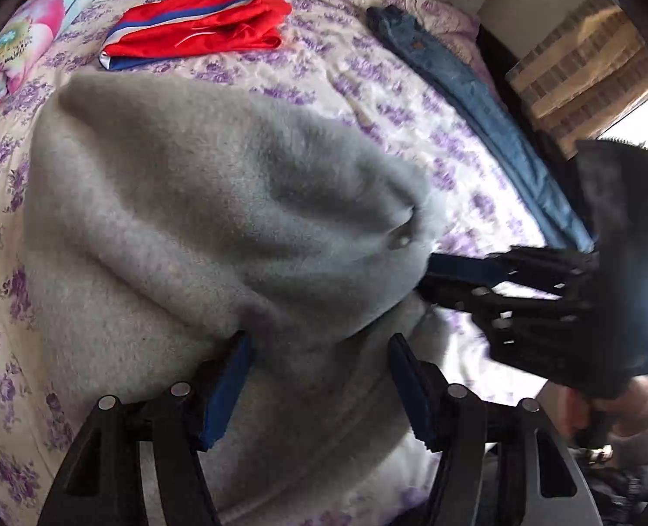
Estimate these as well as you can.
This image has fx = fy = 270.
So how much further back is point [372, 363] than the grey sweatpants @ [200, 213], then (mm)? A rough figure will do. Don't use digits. twenty-seven millimetres
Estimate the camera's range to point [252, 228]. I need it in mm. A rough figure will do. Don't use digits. one hundred millimetres
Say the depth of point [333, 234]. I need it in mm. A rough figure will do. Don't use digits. one hundred seventeen millimetres
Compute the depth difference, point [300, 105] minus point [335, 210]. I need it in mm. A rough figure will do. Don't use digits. one hundred eight millimetres
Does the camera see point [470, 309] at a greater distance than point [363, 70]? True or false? false
